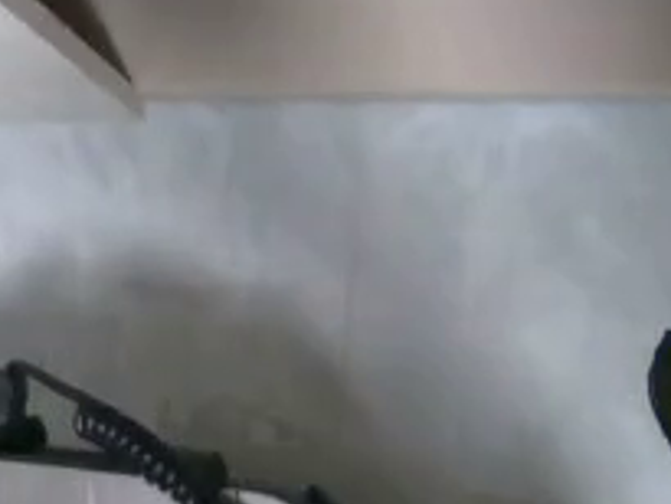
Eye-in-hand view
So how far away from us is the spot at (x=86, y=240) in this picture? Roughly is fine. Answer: 814 mm
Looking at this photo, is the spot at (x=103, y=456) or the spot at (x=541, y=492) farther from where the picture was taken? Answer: the spot at (x=541, y=492)
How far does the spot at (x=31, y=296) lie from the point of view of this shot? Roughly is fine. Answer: 814 mm
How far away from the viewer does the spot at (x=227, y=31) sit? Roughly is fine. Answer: 683 mm
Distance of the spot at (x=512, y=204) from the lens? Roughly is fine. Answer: 762 mm
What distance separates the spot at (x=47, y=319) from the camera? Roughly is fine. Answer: 810 mm
